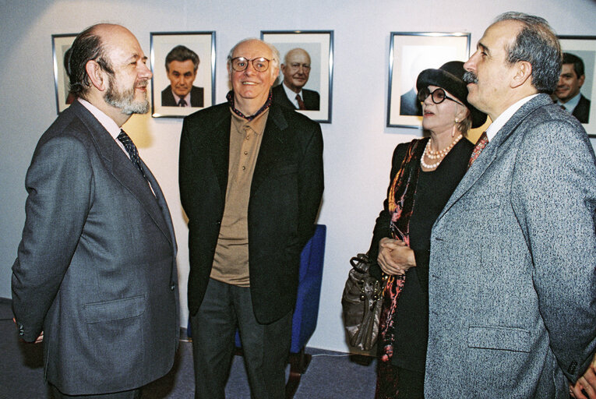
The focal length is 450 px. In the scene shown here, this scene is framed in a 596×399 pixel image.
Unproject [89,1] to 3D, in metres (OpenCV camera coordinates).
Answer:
(-1.80, -1.72, 3.87)

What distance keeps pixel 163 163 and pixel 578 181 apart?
3283mm

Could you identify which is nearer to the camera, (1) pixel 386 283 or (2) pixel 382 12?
(1) pixel 386 283

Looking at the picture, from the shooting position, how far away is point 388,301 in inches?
82.4

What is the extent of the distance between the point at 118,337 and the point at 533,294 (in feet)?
4.70

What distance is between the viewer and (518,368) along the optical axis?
4.57ft

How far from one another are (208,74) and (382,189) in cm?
169

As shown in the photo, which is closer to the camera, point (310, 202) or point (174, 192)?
point (310, 202)

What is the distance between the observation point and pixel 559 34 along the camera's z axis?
9.93 feet

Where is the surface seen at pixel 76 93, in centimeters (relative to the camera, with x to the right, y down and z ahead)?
(-90, -43, 183)

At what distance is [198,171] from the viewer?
7.63 ft

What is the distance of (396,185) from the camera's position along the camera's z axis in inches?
86.5

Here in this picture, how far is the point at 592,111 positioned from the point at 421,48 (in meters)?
1.23

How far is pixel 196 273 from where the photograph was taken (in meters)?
2.25

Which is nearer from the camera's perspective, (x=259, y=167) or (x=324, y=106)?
(x=259, y=167)

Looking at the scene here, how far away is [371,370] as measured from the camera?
341 centimetres

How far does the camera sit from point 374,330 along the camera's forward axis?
228 centimetres

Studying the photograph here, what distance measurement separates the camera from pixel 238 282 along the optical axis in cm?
226

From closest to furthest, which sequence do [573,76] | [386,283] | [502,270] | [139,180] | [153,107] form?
[502,270] < [139,180] < [386,283] < [573,76] < [153,107]

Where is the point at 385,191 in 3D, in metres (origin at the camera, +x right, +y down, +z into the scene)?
(0.67, -0.06, 3.45)

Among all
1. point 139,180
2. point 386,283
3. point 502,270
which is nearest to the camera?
point 502,270

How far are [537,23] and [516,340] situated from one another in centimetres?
106

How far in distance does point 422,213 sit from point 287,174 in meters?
0.70
